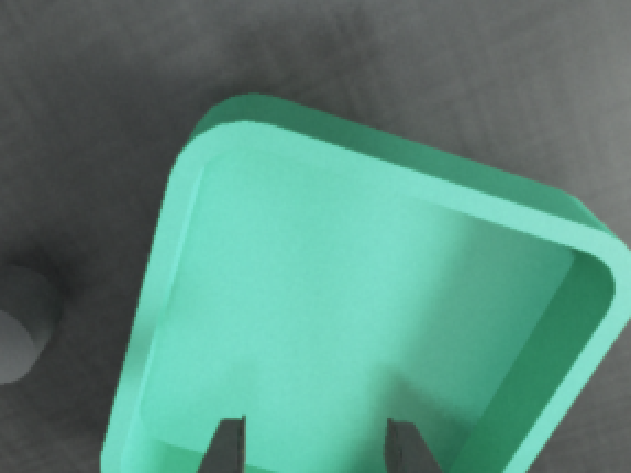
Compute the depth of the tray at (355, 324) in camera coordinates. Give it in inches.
7.0 inches
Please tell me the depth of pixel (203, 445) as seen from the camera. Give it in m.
0.195 metres
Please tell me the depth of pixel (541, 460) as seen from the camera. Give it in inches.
8.0 inches
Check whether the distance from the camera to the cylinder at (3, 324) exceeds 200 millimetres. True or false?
false
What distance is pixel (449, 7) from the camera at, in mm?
148 millimetres
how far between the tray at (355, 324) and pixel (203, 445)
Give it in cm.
6.3 centimetres
